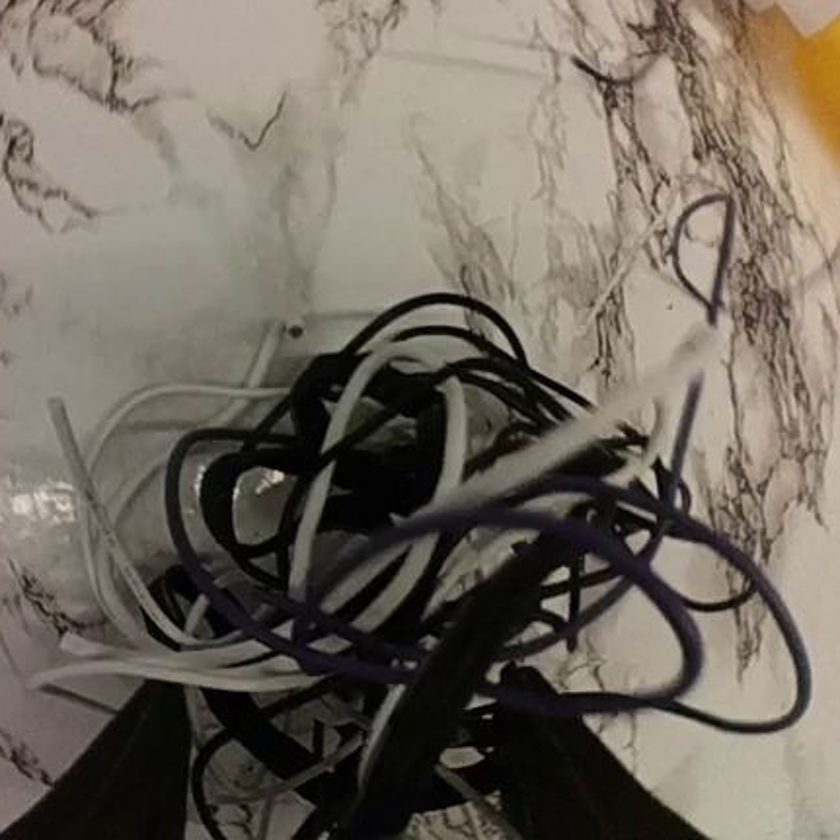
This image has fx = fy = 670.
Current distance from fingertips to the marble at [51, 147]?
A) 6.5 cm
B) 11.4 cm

B

